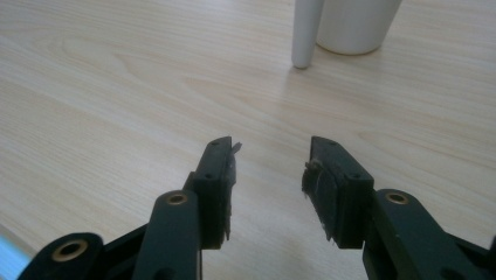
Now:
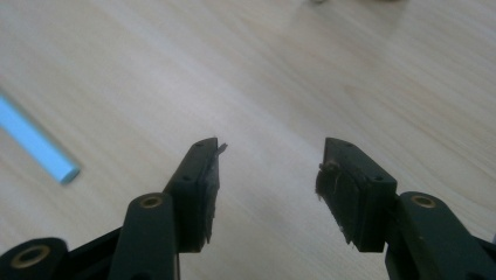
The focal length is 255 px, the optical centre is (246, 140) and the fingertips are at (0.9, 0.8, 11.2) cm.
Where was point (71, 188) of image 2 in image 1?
out of view
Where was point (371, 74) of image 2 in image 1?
[378, 116]
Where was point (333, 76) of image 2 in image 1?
[343, 127]
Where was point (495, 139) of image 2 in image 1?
out of view
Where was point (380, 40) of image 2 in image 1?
[372, 85]
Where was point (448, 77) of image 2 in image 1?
[453, 103]
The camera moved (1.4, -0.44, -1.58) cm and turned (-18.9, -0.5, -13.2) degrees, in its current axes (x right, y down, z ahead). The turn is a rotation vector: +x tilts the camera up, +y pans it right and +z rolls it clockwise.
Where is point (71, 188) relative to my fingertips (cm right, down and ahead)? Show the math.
Same point in image 1: out of view, so can't triangulate
Depth by eye ~ 15.7 cm
Right of the camera = (x - centre x) * depth / focal length = (71 - 246) * 15.7 / 255 = -10.8 cm
Down from the camera = (y - centre y) * depth / focal length = (188 - 140) * 15.7 / 255 = 3.0 cm
From the fingertips = (right, down, depth) - fingertips = (-10.8, 3.0, 15.7) - (0.9, 0.8, 11.2) = (-11.7, 2.2, 4.5) cm
Is that point where the fingertips would close? no
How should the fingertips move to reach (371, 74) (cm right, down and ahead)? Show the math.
Same point in image 1: (378, 116)
Lens distortion: small
Corrected for the turn = (378, 116) rotated by (18.9, 0.5, 13.2) degrees = (402, 61)
Disparity in x = 402 - 371 = 31 px
Pixels from centre = 402 - 246 = 156 px
Depth = (focal length * move right - pixels from centre * move ahead) / disparity = (255 * 1.4 - 156 * (-1.58)) / 31 = (357 - (-246.48)) / 31 = 603.48 / 31 = 19.5 cm
Right of the camera ~ 9.6 cm
Down from the camera ~ -5.2 cm
From the fingertips = (right, down, depth) - fingertips = (9.6, -5.2, 19.5) - (0.9, 0.8, 11.2) = (8.7, -6.0, 8.3) cm
Is that point where the fingertips would close? no
